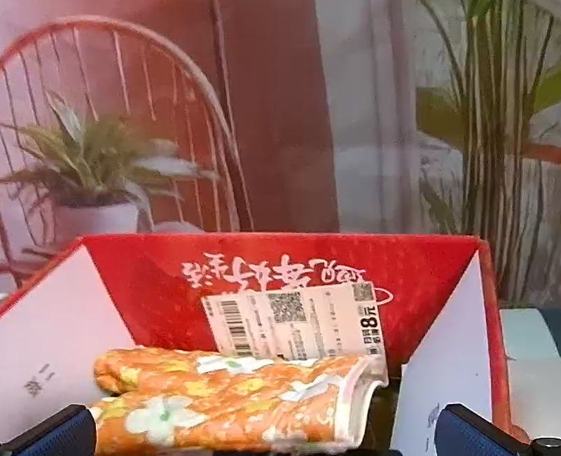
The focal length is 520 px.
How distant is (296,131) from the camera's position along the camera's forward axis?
0.57m

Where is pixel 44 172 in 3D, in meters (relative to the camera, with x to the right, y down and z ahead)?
(-0.327, -0.083, 0.677)

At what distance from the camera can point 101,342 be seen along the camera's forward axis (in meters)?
0.39

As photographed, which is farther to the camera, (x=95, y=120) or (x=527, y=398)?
(x=95, y=120)

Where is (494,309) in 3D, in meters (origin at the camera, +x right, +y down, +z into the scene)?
(0.108, 0.039, 0.247)

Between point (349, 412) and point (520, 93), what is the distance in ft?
1.28

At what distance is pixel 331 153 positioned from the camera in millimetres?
573

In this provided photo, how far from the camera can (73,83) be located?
0.61m

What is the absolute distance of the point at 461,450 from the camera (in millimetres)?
108

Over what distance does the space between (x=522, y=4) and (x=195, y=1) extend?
0.34 m

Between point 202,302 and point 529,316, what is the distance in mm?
305

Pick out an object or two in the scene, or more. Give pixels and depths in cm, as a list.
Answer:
- red box (165,279): 39.2 cm
- white barcode label (291,319): 37.2 cm

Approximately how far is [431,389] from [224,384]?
121mm

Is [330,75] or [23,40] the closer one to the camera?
[330,75]

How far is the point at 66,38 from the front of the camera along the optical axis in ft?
1.91

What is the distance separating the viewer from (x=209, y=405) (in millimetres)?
276

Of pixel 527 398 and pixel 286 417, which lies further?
pixel 527 398

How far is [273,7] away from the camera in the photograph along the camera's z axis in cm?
51.3
